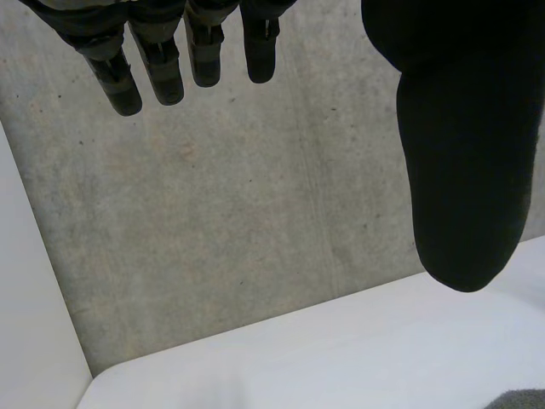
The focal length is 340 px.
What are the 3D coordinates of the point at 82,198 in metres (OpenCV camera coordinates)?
(-0.386, -0.017, 0.670)

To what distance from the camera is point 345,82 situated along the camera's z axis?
72.7cm

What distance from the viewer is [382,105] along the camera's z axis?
0.748m

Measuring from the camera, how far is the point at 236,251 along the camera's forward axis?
2.421 feet

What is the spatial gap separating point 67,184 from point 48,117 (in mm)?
133

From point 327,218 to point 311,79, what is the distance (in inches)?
12.04

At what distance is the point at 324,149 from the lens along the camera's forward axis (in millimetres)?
740

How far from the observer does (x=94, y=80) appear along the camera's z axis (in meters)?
0.644

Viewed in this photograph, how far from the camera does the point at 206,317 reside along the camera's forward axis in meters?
0.746

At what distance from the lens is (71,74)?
638 millimetres

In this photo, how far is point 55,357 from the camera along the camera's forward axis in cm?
60.3

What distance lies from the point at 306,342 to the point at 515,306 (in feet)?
1.386

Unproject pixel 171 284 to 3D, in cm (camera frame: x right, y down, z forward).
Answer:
(-22.1, 16.7, 72.4)

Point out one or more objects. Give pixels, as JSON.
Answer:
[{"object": "towel", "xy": [519, 399]}]

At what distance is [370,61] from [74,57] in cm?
60.3
